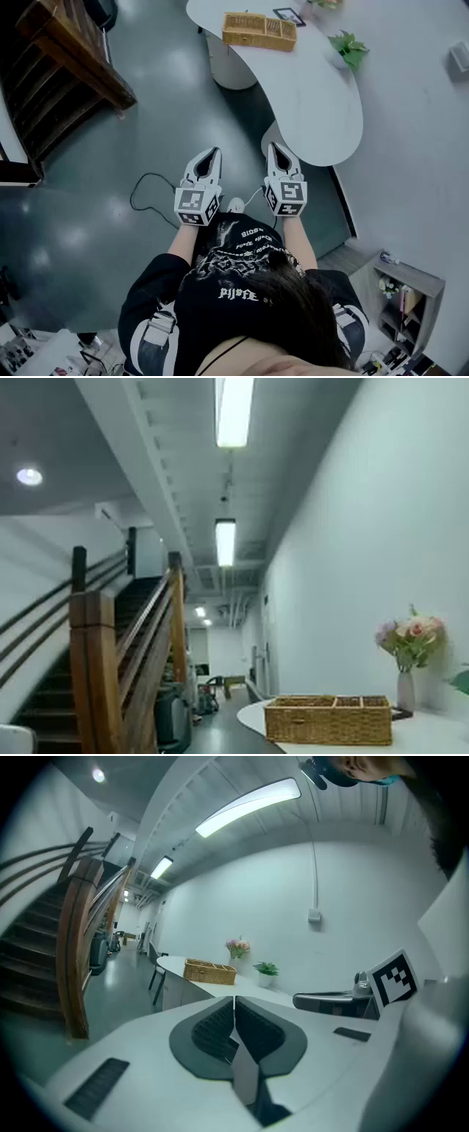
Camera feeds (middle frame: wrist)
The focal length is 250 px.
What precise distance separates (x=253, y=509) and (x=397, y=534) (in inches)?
94.47

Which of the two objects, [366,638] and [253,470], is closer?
[366,638]

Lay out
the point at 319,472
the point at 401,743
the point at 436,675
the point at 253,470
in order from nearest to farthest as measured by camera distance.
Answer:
the point at 401,743
the point at 436,675
the point at 319,472
the point at 253,470

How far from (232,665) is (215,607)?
1233mm

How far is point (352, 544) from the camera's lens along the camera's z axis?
1303 millimetres

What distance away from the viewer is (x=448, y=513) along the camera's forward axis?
657 millimetres

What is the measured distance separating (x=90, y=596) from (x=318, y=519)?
1.544 m

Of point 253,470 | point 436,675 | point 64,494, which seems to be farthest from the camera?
point 64,494

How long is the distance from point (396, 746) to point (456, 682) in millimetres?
205

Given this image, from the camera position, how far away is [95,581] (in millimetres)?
3886

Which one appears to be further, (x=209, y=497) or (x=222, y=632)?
(x=222, y=632)

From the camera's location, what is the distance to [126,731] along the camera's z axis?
3.792ft

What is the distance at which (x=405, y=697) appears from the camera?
608mm

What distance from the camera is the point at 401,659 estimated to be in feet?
2.173

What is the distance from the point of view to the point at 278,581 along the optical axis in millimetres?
3165

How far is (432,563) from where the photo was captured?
0.713 metres

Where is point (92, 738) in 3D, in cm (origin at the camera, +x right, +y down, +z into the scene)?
(-66.1, 70.8, 82.9)

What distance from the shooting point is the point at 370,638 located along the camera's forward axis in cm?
103.4

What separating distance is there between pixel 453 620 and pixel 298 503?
1.903 meters

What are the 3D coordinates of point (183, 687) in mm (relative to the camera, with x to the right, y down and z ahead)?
(-594, 1334, 2523)

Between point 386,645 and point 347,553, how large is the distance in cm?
73.8

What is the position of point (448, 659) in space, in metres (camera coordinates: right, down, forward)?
(0.650, 0.225, 0.568)

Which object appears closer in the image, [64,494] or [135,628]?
[135,628]
